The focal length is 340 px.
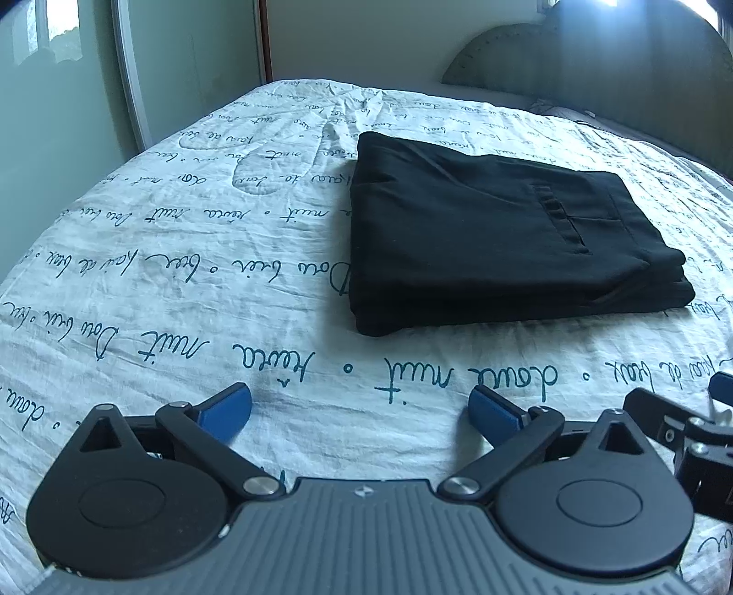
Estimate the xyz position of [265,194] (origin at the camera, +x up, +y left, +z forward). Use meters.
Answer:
(0.102, 0.088, 0.289)

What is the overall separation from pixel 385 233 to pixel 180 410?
0.15 m

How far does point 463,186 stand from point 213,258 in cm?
20.3

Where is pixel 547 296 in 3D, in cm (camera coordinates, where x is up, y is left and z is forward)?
(0.6, -10.4, 17.3)

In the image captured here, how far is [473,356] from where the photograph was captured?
0.17 meters

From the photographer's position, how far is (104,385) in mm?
147

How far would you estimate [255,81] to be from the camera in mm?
1171

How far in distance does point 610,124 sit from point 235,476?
1.57 meters

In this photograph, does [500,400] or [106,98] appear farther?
[106,98]

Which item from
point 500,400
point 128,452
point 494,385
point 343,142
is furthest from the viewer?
point 343,142

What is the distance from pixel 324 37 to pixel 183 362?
153.1 centimetres

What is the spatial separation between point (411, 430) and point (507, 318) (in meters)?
0.08

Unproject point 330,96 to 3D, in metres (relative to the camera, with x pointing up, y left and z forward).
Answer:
(0.390, 0.059, 0.544)

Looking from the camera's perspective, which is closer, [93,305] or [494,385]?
[494,385]

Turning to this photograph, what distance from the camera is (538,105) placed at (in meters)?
1.06

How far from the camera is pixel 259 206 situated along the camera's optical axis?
0.899 feet

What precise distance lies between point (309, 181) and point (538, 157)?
0.31 metres

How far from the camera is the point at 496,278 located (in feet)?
0.55

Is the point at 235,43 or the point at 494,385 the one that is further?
the point at 235,43

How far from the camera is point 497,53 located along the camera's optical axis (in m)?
1.00

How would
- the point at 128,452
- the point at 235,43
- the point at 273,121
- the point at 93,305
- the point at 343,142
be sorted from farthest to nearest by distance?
the point at 235,43, the point at 273,121, the point at 343,142, the point at 93,305, the point at 128,452

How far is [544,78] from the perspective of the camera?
39.52 inches

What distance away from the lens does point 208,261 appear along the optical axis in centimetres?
21.9
